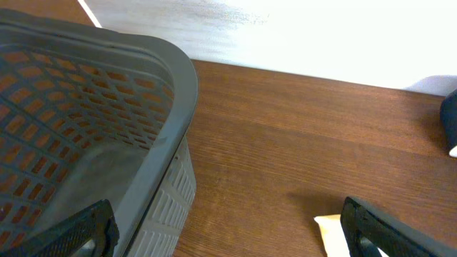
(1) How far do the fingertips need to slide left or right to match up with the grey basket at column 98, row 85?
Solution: Left: 168 millimetres.
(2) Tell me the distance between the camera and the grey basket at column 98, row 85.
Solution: 298 millimetres.
